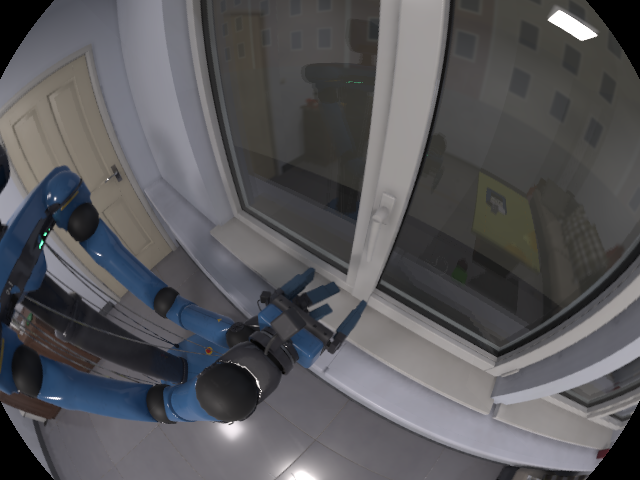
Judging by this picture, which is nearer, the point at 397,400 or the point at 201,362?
the point at 397,400

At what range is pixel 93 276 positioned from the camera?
3.668 feet

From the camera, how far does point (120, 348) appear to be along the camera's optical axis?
0.50m

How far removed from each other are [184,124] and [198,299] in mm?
1400

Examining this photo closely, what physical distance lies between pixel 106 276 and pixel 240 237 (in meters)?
1.65

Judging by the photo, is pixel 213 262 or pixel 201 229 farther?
pixel 201 229

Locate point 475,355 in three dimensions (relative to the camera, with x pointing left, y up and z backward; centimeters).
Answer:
(-48.2, -35.8, -47.9)

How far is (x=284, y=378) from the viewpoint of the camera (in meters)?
1.18

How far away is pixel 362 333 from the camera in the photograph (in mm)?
657

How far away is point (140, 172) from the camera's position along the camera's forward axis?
1248 millimetres

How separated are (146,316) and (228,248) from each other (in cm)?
136.4

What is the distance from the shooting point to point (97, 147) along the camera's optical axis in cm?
83.9

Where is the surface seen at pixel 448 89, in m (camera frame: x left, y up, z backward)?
(-1.049, 1.229, -1.238)

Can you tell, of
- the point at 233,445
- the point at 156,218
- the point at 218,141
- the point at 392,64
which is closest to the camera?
the point at 392,64

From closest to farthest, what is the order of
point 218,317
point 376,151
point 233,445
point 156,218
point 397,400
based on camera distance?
point 376,151 → point 218,317 → point 397,400 → point 233,445 → point 156,218

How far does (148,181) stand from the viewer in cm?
134.7

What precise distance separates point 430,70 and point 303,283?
0.38m

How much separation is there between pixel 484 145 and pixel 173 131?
2145mm

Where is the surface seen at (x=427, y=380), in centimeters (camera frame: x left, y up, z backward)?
(-34.5, -45.2, -53.1)

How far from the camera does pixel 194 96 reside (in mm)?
557

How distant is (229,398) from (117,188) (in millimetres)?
1859

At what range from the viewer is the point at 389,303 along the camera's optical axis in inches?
24.48

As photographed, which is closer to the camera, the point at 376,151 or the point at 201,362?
the point at 376,151
